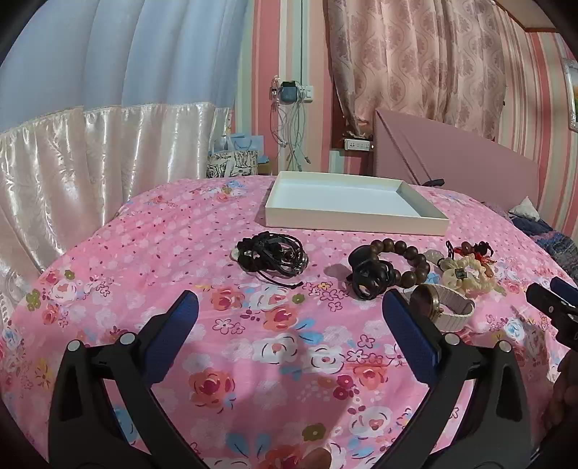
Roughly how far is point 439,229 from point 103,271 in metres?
0.530

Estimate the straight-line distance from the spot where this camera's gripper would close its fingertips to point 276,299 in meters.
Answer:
0.094

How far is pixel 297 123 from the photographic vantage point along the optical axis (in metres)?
1.133

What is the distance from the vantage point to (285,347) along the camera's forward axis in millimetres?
165

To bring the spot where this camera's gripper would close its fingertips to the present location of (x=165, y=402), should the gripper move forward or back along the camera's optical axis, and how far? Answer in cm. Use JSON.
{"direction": "back", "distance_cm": 2.3}

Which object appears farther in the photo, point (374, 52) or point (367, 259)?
point (374, 52)

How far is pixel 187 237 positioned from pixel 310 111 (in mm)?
1061

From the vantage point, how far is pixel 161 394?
0.370ft

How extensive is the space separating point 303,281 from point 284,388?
126 millimetres

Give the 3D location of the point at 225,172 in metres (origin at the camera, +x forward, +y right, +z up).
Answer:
(0.799, -0.238, 0.216)

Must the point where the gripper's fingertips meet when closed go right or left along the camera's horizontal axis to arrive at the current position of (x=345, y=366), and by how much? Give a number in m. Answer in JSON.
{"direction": "right", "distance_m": 0.044}

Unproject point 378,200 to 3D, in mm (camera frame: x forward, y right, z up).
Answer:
(478, 204, 67)

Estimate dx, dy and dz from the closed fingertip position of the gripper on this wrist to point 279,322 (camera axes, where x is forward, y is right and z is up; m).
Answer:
(0.059, -0.009, -0.048)

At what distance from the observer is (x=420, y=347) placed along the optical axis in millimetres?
65

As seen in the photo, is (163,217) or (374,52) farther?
(374,52)

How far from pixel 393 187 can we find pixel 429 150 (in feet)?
2.770

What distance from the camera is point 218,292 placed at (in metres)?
0.221

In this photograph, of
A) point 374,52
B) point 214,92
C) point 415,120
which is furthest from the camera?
point 415,120

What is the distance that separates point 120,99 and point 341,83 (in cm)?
103.0

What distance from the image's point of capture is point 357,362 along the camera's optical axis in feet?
0.484

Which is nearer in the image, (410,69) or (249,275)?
(249,275)

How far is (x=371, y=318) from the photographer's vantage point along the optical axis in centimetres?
19.0

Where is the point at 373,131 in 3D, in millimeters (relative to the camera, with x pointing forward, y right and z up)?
(1074, 465, 542)

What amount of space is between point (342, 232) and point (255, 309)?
0.196m

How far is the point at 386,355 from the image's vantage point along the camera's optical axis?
150 mm

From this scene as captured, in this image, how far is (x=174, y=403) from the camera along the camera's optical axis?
0.108 meters

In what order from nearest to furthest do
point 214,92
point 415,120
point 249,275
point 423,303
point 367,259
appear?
point 423,303 → point 367,259 → point 249,275 → point 214,92 → point 415,120
